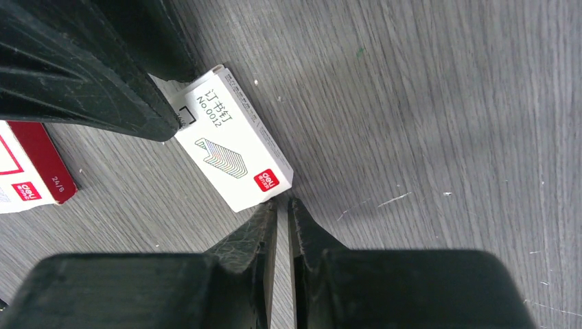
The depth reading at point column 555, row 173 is 13.3 centimetres.
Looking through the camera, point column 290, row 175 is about 12.9 centimetres away.
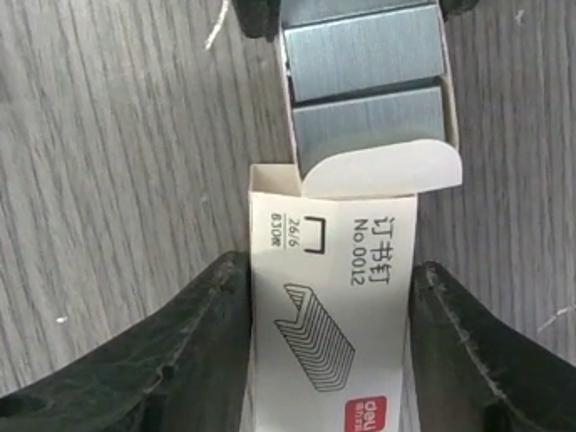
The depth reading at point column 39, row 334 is 15.8 centimetres.
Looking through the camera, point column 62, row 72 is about 13.8 centimetres away.
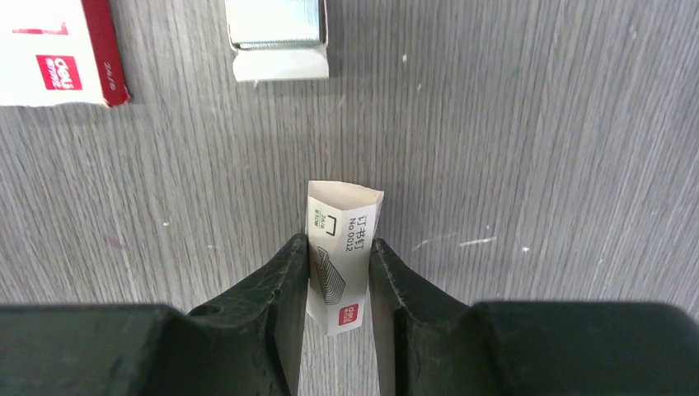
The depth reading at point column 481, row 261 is 16.4 centimetres.
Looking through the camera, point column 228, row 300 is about 8.0 centimetres away.
